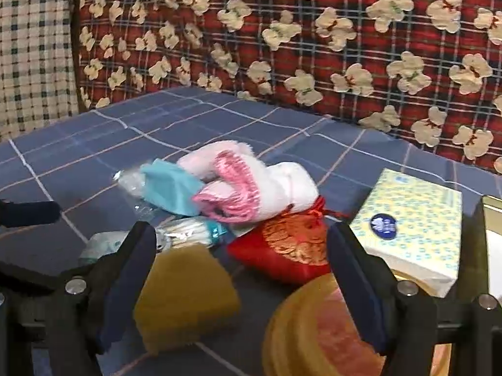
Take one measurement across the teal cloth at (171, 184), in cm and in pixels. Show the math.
True size ≈ 4.5 cm
Opposite edges: (163, 209), (178, 165)
Apparent size = √((178 − 163)² + (209 − 165)²) = 46 px
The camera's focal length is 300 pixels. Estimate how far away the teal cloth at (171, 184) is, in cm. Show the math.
Distance from the camera = focal length × true size ÷ apparent size = 300 × 4.5 ÷ 46 = 29.3 cm
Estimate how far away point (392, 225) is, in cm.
19.9
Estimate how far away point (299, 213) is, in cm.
24.8
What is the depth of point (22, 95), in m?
0.826
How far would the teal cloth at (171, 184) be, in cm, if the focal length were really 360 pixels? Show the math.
Distance from the camera = focal length × true size ÷ apparent size = 360 × 4.5 ÷ 46 = 35.2 cm
